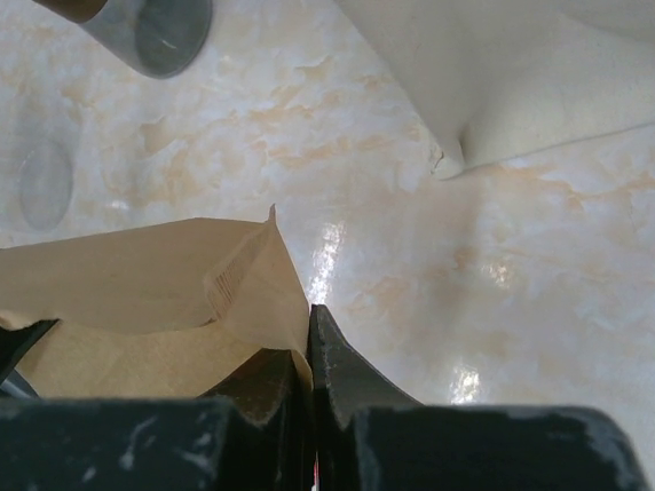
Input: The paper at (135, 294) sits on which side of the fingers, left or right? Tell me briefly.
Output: Easy: left.
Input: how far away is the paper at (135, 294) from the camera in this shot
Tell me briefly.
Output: 11.1 cm from the camera.
